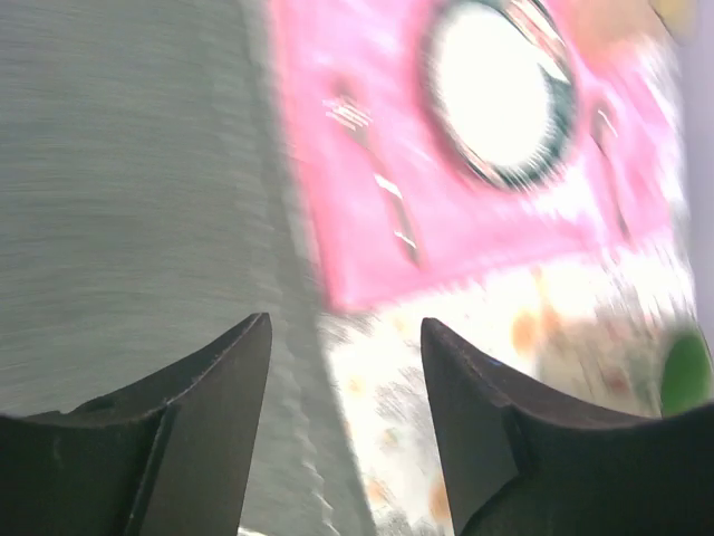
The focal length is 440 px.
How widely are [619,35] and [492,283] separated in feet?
0.97

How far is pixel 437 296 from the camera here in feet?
1.24

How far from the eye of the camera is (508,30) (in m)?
0.42

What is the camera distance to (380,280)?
33.9 cm

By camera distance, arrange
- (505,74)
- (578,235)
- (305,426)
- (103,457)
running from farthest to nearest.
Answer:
(578,235)
(505,74)
(305,426)
(103,457)

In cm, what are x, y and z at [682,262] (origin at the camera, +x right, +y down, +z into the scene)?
(47.1, -1.3, 60.9)

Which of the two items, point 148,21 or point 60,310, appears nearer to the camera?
point 60,310

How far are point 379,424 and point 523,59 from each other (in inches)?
14.68

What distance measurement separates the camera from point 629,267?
0.54 m

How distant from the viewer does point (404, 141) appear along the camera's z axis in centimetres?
35.9

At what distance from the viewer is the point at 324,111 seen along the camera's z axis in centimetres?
31.8

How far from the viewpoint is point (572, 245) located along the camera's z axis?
1.518ft

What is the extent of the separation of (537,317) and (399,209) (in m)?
0.20

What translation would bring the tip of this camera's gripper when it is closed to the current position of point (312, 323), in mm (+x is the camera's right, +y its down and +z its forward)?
(-24, 19, 169)

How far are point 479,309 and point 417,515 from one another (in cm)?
18.4

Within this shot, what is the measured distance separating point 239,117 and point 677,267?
624 millimetres

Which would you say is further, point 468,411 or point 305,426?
point 305,426

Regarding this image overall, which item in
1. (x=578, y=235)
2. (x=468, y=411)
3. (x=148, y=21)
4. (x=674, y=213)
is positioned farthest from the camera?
(x=674, y=213)

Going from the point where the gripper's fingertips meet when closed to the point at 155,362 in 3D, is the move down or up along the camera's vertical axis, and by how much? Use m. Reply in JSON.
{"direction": "down", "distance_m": 0.037}

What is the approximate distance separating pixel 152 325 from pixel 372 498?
214 mm

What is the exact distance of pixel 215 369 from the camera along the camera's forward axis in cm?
9.4

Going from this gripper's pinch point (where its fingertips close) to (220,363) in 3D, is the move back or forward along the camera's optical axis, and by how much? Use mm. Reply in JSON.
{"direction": "back", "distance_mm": 52}

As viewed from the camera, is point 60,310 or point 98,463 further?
point 60,310

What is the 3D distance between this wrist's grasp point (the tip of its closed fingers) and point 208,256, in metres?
0.16

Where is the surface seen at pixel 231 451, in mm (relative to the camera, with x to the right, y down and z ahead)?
(-28, 43, 103)

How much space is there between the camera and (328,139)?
319 millimetres

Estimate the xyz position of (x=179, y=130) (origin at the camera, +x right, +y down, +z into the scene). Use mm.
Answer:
(-106, -89, 273)
